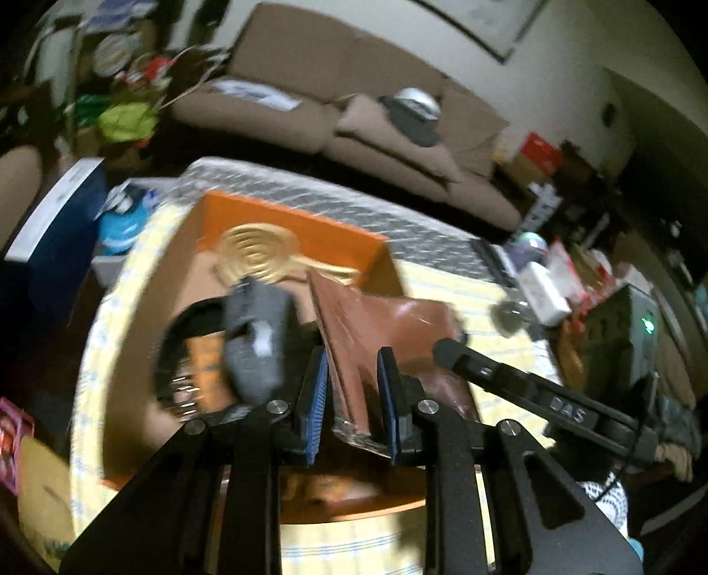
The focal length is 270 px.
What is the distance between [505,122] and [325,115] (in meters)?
1.249

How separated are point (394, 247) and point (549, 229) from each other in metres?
2.321

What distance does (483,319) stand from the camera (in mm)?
505

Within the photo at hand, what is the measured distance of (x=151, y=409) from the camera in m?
0.181

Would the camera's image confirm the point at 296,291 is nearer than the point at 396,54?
Yes

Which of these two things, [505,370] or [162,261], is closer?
[505,370]

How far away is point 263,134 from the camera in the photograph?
2.737ft

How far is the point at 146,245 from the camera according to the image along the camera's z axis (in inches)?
11.08

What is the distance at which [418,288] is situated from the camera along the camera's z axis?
1.552ft

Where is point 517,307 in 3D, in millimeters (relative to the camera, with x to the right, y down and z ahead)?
(337, 45, 482)

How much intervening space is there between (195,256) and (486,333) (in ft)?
1.665

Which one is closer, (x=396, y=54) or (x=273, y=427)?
(x=273, y=427)

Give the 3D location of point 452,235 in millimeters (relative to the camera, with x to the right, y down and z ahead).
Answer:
(274, -138, 704)

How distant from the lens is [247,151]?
89.4 centimetres

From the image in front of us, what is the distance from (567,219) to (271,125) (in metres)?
2.923

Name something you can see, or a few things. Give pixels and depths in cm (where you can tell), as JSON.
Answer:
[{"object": "flat brown packet", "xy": [390, 327], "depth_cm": 19.3}, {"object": "open orange box", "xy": [283, 220], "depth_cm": 30.4}, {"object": "brown sofa", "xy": [354, 110], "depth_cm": 89.4}, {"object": "grey mouse", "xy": [256, 340]}]

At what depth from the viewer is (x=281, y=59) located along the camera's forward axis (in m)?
1.026

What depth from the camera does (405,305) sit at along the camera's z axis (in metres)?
0.199
